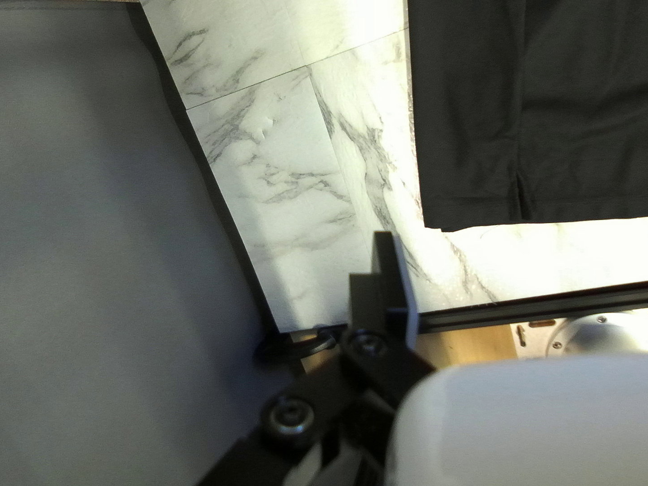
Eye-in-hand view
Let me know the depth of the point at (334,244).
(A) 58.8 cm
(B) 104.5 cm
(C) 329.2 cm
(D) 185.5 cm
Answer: (A) 58.8 cm
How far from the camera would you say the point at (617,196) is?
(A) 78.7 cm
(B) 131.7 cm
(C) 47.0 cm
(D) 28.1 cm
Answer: (C) 47.0 cm
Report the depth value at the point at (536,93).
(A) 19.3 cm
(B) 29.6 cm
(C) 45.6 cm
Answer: (C) 45.6 cm
